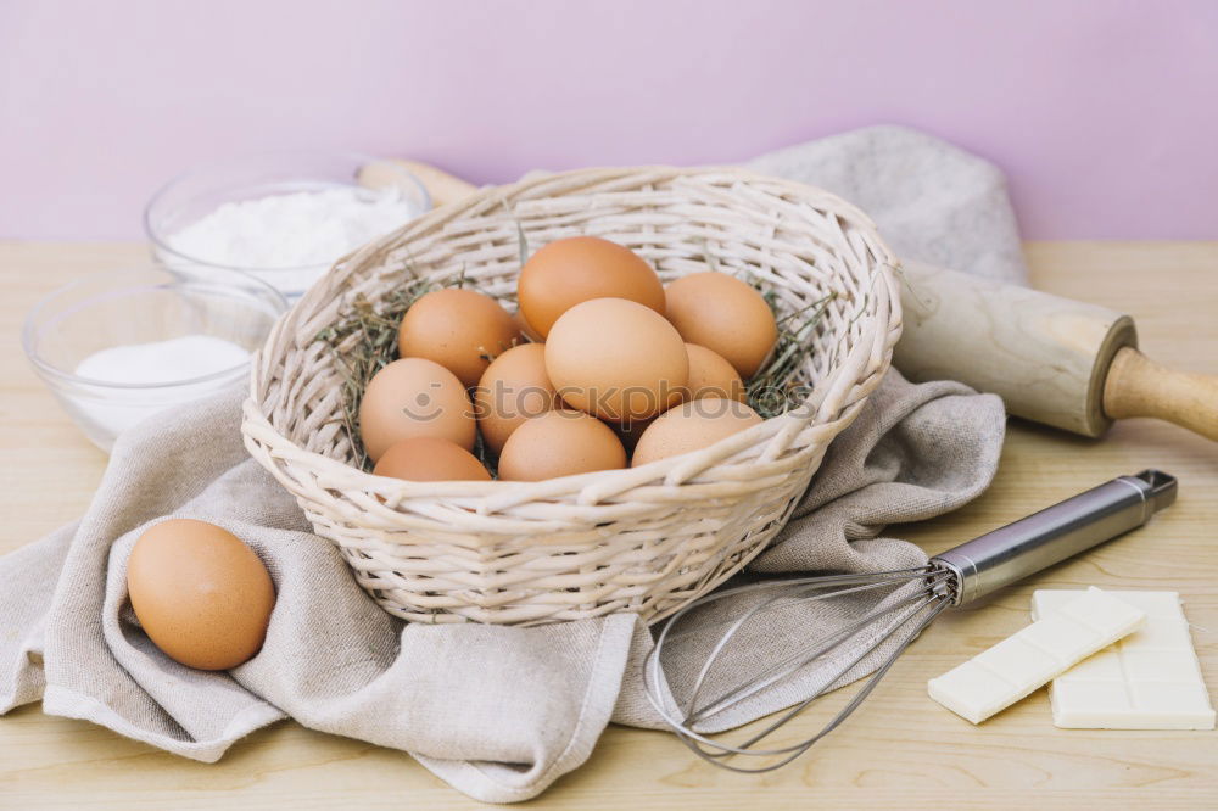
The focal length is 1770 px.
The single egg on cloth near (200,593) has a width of 4.5cm.
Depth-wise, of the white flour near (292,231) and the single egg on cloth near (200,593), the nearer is the single egg on cloth.
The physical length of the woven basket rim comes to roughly 21.3cm.
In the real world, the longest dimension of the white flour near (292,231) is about 11.7cm.
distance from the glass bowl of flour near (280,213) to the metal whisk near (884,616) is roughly 37.0cm
